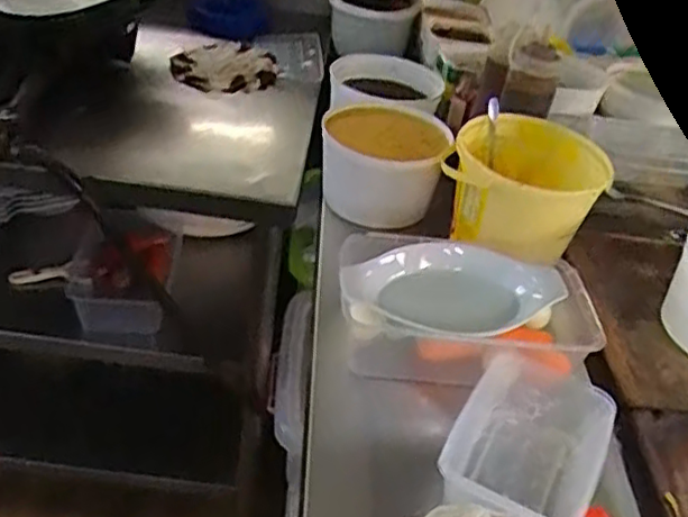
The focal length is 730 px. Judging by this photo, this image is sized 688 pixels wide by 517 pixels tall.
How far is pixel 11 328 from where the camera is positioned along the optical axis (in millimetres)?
1149

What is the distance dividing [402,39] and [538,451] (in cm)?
98.3

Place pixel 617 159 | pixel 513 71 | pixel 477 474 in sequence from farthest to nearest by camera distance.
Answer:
1. pixel 617 159
2. pixel 513 71
3. pixel 477 474

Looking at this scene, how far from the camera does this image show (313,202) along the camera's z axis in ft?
4.287

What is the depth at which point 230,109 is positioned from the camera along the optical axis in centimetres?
120.2

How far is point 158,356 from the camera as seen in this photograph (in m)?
1.211

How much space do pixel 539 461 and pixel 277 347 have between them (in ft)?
2.015

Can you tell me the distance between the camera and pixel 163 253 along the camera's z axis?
1.349 m

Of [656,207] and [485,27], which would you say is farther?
[485,27]

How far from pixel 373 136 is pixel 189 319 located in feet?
1.930

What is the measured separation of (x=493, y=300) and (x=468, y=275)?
0.122ft

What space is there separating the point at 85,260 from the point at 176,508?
493mm

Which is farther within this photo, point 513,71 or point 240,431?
point 240,431

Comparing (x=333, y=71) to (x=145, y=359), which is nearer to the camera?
(x=333, y=71)

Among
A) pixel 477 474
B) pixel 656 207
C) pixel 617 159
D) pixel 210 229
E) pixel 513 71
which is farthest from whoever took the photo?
pixel 210 229

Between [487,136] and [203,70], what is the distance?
0.545m

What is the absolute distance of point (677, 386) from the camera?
76.4 cm

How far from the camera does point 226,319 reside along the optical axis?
1344mm

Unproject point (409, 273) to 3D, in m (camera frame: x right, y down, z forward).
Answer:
(0.067, 0.016, 0.756)

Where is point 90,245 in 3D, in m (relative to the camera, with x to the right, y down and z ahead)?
(-0.445, -0.023, 1.286)

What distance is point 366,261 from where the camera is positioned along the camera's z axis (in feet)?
2.486

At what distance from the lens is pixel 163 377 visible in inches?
49.12

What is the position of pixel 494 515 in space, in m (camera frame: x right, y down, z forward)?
(0.117, 0.200, 0.572)
